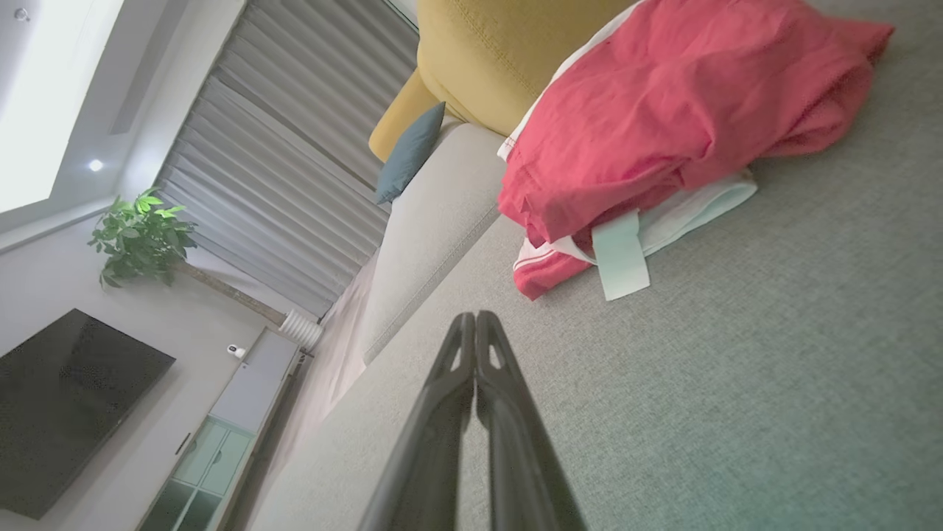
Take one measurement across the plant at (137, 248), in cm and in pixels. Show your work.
Real span: about 76.2 cm
Edge pixels: (112, 286), (165, 207)
Span in the image = sqrt((165 - 112)^2 + (286 - 207)^2) = 95 px
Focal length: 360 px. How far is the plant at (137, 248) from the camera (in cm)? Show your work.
Depth = focal length * real span / span in the image = 360 * 76.2 / 95 = 288.8 cm
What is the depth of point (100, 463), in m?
1.92
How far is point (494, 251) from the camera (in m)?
0.38
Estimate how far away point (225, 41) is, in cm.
304.4
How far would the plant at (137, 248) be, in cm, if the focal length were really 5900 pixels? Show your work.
Depth = focal length * real span / span in the image = 5900 * 76.2 / 95 = 4732.4 cm
